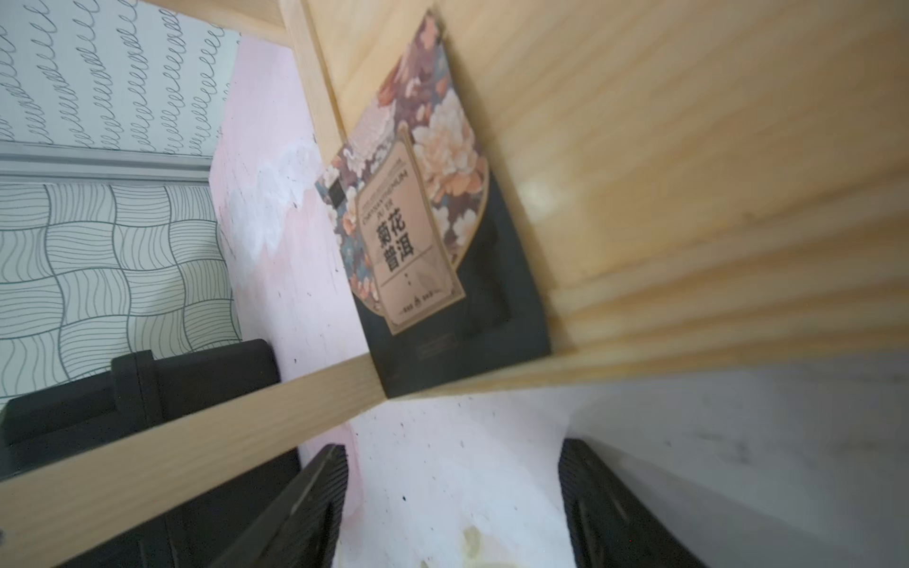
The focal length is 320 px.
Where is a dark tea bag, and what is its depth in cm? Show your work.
Pixel: (450, 306)
Edges: (377, 93), (471, 375)
Size in pixels = √((471 - 377)² + (375 - 93)²) = 297 px
Actual size ≈ 8.9 cm
Distance from the camera = focal length × actual size / size in pixels = 320 × 8.9 / 297 = 9.6 cm
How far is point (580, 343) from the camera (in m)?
0.067
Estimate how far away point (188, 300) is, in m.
0.448
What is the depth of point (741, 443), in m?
0.068
